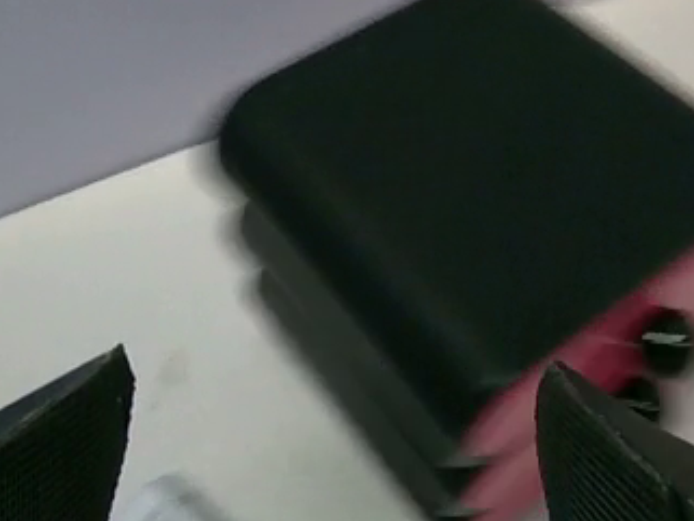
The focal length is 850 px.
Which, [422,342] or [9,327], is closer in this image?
[422,342]

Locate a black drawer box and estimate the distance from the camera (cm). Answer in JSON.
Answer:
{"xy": [504, 212], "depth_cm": 33.7}

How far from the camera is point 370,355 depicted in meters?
0.341

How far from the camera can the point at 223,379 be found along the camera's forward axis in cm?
50.6

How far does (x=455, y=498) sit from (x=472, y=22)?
21.9 cm

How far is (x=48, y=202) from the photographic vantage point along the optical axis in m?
0.595

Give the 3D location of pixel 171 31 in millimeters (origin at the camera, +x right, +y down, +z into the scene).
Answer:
(-113, -148, 551)

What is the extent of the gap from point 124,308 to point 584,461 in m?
0.460

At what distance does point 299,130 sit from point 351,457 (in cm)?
19.6

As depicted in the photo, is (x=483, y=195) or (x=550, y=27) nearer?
(x=483, y=195)

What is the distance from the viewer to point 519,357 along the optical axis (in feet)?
0.987

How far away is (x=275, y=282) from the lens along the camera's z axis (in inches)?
16.40

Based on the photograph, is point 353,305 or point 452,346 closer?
point 452,346

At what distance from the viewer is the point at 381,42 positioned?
398 mm

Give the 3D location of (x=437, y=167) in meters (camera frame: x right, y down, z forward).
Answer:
(0.038, -0.039, 0.353)

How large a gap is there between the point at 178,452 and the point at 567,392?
0.389 metres

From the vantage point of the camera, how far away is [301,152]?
366mm

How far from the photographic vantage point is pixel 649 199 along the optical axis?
33.5 cm
